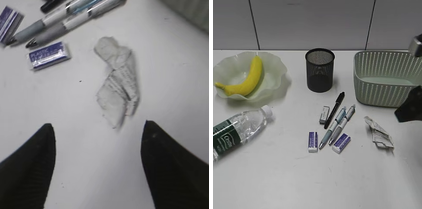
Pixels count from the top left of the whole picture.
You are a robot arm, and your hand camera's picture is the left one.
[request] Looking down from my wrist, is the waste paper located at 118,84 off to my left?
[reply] no
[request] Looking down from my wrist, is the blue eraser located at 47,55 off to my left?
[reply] yes
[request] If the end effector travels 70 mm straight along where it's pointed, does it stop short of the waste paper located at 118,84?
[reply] yes
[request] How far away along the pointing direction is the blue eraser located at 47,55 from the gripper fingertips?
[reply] 149 mm
